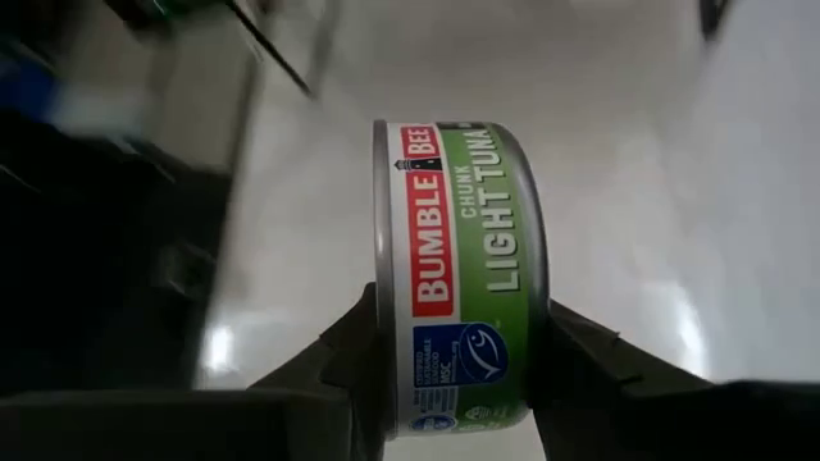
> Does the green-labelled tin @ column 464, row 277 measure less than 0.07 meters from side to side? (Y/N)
Y
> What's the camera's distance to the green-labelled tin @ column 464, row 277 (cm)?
7.8 centimeters
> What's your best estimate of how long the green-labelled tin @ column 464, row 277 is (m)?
0.070 meters
